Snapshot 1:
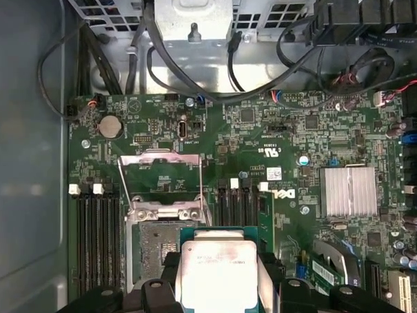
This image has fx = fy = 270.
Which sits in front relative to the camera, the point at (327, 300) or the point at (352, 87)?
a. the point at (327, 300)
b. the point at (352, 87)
a
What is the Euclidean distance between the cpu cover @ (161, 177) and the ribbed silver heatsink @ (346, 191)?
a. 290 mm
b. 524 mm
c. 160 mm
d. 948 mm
c
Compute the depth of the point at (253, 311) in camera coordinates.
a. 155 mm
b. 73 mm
a
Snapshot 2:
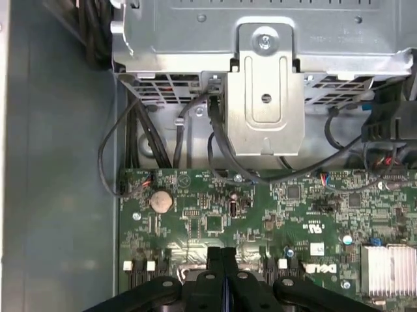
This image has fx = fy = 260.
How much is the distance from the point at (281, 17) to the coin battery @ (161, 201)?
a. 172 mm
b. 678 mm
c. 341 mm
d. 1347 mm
a
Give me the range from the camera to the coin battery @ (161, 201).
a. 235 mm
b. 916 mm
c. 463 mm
a
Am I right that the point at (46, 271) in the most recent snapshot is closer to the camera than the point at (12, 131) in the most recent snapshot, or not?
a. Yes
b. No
b
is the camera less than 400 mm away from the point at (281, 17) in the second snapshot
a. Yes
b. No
a
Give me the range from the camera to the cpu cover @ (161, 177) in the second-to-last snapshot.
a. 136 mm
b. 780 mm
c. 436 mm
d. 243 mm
d
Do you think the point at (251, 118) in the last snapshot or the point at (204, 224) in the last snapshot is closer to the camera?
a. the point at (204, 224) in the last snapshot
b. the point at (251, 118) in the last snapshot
b
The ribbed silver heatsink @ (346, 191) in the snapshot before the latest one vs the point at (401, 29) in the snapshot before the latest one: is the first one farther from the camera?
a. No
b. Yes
b
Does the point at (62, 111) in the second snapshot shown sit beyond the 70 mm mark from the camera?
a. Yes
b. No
a
